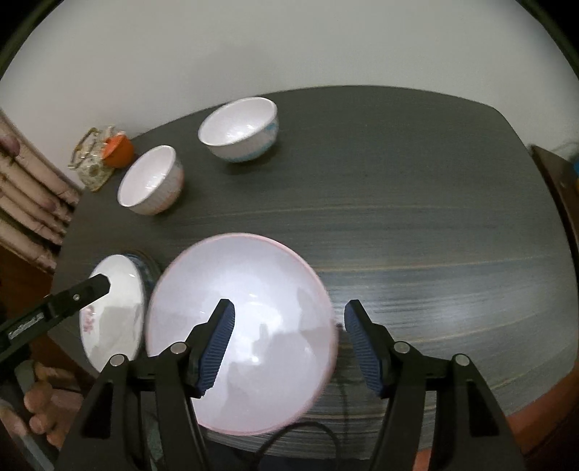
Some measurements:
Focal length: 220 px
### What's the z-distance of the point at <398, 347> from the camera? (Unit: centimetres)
The estimated depth of the point at <398, 347> from the camera is 7.1 centimetres.

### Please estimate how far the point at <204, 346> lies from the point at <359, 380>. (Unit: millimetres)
A straight line from the point at <204, 346> to the point at <359, 380> would be 184 millimetres long.

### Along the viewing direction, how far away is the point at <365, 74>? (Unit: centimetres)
In camera coordinates, the point at <365, 74> has a depth of 35.8 centimetres.

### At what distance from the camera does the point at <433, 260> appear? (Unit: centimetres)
From the lens, the point at <433, 260> is about 21.8 centimetres away.

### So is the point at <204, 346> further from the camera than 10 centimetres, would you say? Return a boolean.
false

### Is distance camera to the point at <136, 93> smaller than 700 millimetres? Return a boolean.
true

